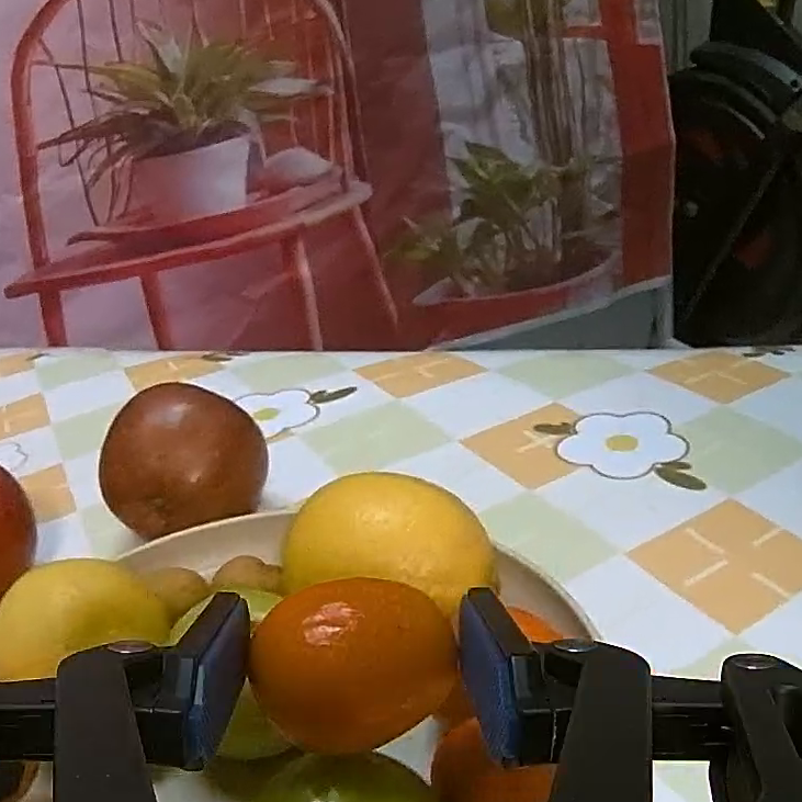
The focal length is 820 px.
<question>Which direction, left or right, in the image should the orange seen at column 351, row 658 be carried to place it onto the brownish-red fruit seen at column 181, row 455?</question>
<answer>left</answer>
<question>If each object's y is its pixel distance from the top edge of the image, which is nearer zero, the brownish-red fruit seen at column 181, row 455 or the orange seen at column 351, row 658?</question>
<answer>the brownish-red fruit</answer>
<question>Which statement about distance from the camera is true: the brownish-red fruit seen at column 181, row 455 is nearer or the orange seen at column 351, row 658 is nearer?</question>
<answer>the orange is nearer</answer>
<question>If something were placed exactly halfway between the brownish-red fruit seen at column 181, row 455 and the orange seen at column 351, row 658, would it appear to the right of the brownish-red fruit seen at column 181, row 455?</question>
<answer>yes</answer>
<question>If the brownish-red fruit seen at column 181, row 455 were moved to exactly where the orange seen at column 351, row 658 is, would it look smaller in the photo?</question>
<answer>no</answer>
